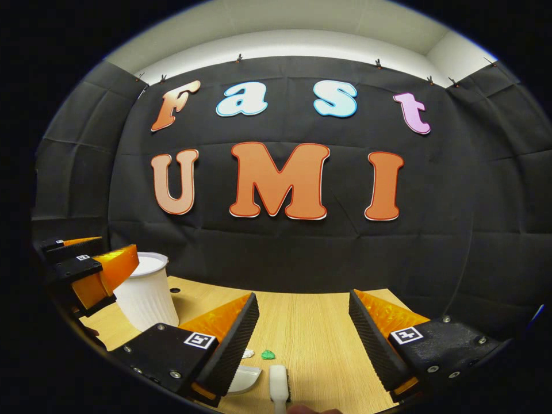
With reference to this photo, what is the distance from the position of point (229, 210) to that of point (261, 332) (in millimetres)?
439

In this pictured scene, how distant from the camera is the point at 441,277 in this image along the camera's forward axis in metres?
0.544

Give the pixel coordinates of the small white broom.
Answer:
(278, 384)

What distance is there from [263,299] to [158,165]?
689mm

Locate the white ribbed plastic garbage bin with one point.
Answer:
(148, 298)

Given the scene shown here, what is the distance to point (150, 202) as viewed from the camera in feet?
2.004

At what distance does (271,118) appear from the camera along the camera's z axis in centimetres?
60.4

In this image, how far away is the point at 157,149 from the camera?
61.9 cm

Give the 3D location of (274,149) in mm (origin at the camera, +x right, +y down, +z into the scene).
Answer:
(-8, -216, 580)

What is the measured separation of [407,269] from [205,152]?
0.948m

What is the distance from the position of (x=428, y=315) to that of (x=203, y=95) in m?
1.691

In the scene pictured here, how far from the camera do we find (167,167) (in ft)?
1.959

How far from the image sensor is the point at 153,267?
40.9 cm

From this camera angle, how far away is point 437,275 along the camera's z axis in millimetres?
548

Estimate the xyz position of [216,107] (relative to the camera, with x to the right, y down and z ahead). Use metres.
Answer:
(-0.258, -0.463, 0.629)

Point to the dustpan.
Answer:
[244,379]

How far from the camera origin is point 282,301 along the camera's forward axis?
0.562 meters
